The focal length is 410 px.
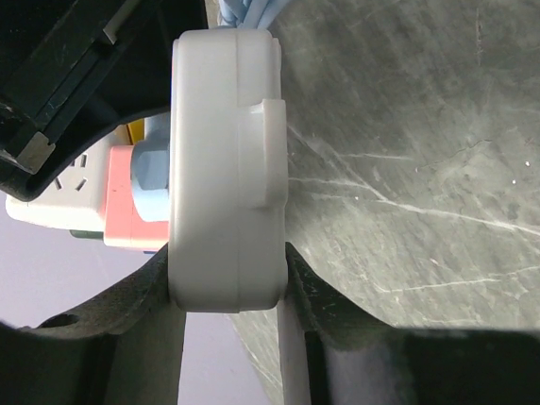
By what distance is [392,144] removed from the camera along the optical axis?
0.226m

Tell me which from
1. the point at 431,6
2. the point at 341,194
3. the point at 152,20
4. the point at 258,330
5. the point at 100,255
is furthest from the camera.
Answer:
the point at 100,255

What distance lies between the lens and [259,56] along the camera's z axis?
11.0 centimetres

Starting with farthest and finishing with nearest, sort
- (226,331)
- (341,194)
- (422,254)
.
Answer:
1. (226,331)
2. (341,194)
3. (422,254)

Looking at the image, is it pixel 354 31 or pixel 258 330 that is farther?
pixel 258 330

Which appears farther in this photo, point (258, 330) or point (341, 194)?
point (258, 330)

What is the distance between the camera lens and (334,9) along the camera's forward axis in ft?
0.719

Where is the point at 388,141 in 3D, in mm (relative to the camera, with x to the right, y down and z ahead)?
(65, -34, 227)

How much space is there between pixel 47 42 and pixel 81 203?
14.6cm

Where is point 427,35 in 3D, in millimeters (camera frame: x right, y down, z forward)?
(69, -74, 182)

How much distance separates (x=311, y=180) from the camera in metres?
0.308

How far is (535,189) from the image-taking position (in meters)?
0.170

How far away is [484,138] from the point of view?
0.179 m

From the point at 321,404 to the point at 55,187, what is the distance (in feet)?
0.717

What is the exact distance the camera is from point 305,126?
0.286 meters

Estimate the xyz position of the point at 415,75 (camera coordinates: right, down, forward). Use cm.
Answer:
(6.9, -6.0, 19.5)

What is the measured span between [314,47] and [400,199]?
10.3 centimetres

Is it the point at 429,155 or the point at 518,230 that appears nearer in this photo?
the point at 518,230

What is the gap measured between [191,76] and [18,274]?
0.596 meters

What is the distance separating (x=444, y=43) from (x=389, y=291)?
0.549 ft

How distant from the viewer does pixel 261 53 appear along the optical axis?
11.0 centimetres

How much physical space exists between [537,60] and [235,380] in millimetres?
663

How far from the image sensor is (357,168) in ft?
0.848
